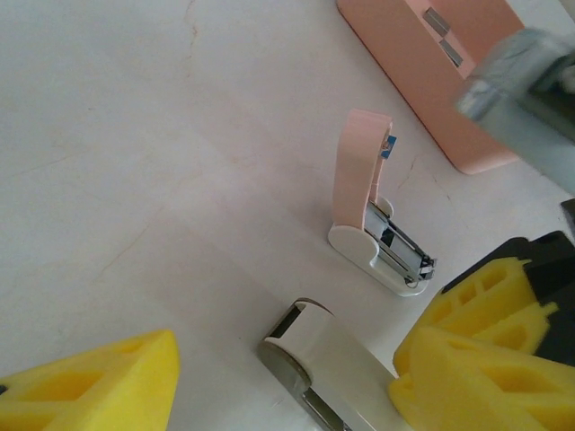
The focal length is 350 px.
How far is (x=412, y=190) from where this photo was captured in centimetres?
22.5

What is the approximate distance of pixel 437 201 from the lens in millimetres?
232

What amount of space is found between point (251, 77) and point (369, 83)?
3.55 inches

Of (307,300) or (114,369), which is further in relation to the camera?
(307,300)

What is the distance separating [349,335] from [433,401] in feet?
0.189

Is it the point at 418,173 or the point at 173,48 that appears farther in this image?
the point at 418,173

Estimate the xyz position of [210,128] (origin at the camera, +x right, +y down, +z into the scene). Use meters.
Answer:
(-0.038, -0.043, 0.176)

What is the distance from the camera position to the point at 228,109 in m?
0.184

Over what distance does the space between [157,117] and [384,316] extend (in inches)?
5.92

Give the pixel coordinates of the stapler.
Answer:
(368, 206)

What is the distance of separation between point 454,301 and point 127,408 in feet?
0.387

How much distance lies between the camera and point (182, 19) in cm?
19.0

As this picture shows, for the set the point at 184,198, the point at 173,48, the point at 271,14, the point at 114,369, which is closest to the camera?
the point at 114,369

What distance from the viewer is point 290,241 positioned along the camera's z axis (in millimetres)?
174

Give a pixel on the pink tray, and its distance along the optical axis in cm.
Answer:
(422, 90), 23.6 cm

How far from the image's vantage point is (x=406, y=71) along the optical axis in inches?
9.36

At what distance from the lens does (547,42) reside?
0.235 feet

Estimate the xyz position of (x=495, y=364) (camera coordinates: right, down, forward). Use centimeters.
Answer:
(4.2, 3.0, 7.0)

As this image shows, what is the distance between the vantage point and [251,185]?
0.175 metres
